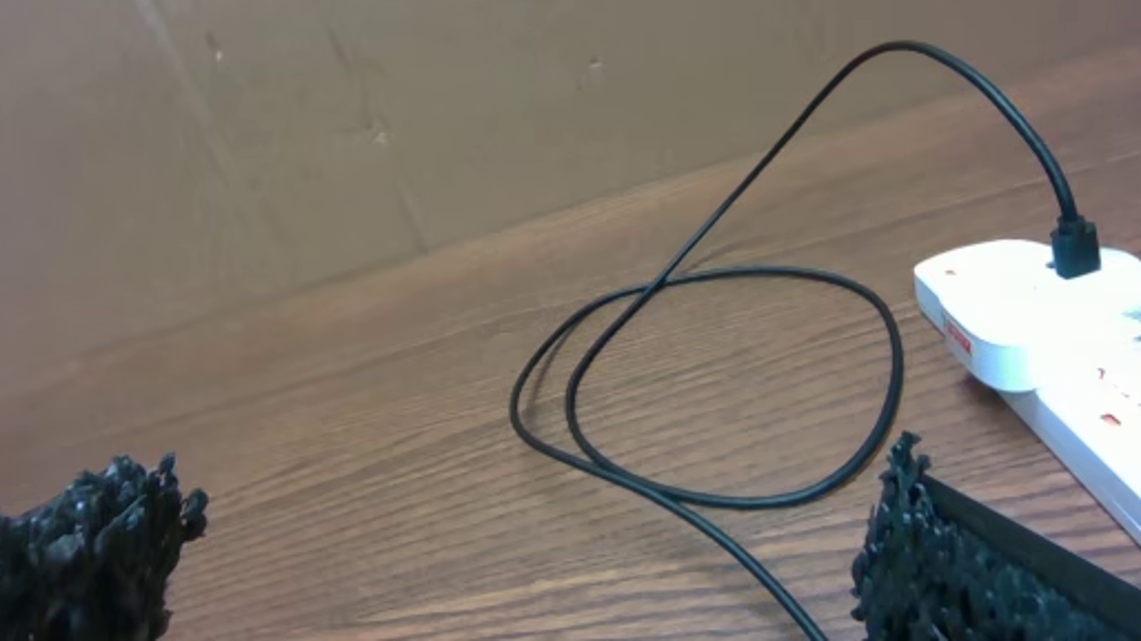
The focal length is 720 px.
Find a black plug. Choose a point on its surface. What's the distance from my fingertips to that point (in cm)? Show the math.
Where the fingertips would meet: at (526, 503), depth ≈ 9.5 cm
Black plug: at (1075, 238), depth ≈ 26.8 cm
Ahead = object depth − fingertip depth = 26.8 − 9.5 = 17.3 cm
Right of the fingertips ≈ 20.6 cm
Down from the fingertips ≈ -3.5 cm
Straight-line distance = √(ahead² + right² + down²) = √(17.3² + 20.6² + (-3.5)²) = 27.1 cm
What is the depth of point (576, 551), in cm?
31.2
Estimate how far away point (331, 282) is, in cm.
67.3
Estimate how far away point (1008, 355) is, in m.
0.269
